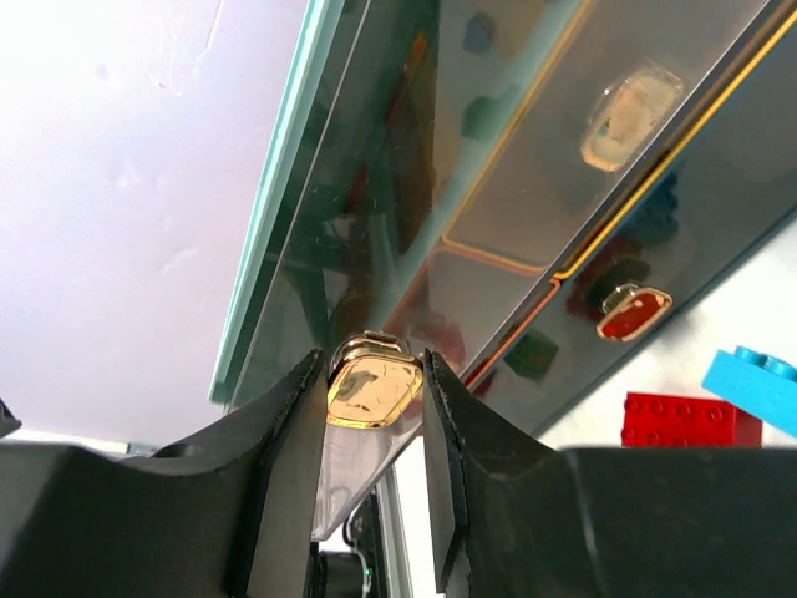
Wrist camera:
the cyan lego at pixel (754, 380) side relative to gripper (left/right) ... Right
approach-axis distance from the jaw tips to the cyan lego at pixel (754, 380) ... 2.3 cm
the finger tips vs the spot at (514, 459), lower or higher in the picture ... Higher
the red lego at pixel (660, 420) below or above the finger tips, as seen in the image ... Below
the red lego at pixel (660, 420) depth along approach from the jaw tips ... 3.2 cm
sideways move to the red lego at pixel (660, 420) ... Right 14.1 cm
